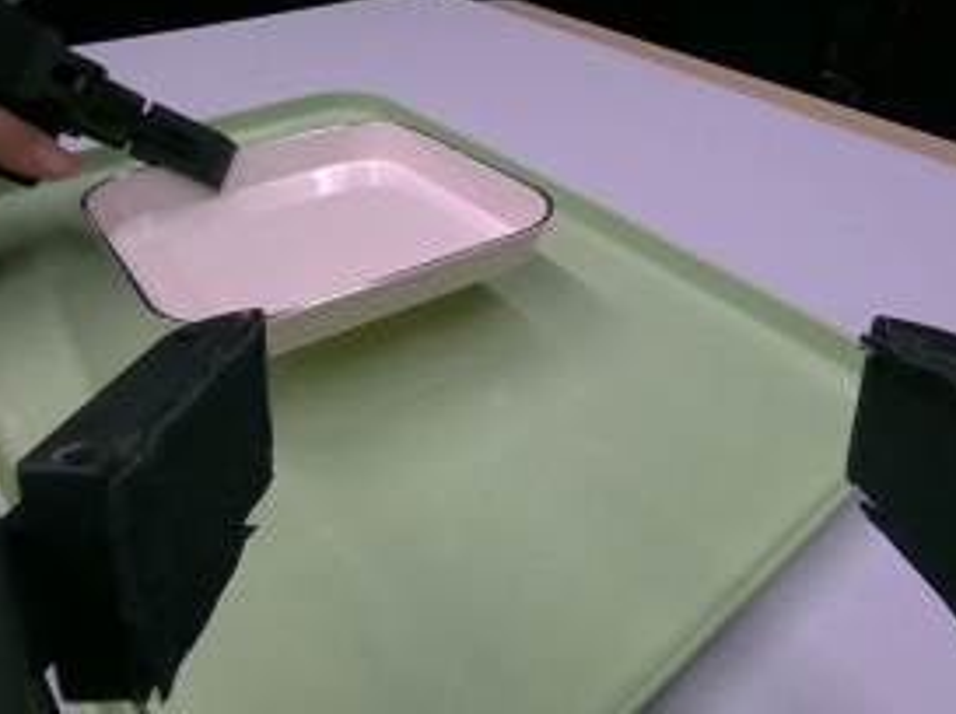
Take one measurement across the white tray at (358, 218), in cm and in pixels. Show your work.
Physical span ≈ 16.6 cm
Opposite edges: (130, 278), (533, 187)
Span in pixels = √((533 - 130)² + (278 - 187)²) = 413 px
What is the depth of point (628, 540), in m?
0.226
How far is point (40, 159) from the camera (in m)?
0.287
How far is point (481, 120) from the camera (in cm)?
48.9
